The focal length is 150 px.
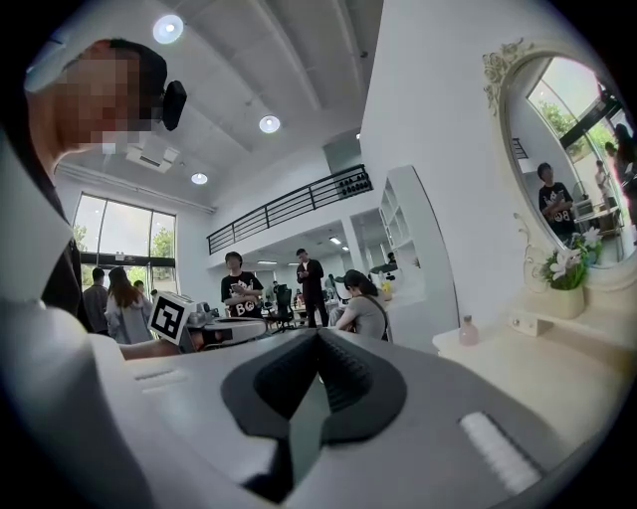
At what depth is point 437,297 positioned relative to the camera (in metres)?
1.02

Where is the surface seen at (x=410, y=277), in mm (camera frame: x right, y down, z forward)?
(1136, 289, 1670)

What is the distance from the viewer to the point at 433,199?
1.01m

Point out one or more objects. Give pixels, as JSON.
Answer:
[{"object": "small container", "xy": [468, 331]}]

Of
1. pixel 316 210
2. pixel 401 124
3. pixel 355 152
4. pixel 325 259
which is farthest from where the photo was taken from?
pixel 325 259

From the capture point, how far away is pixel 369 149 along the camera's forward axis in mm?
2383

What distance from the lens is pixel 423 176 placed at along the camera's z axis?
1.03 meters

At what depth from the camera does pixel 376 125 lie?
1.53 m

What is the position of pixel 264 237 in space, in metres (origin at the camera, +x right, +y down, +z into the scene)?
(-1.654, -0.532, 4.412)

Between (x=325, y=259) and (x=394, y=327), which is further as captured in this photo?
(x=325, y=259)

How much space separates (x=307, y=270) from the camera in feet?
8.59

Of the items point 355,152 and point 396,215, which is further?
point 355,152

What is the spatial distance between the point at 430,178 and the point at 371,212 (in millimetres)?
2807

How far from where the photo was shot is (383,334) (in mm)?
1107

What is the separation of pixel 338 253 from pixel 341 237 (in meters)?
1.65

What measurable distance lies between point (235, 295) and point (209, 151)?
5.50 meters

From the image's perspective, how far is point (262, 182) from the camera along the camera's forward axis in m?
4.81

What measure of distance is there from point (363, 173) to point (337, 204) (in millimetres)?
1207
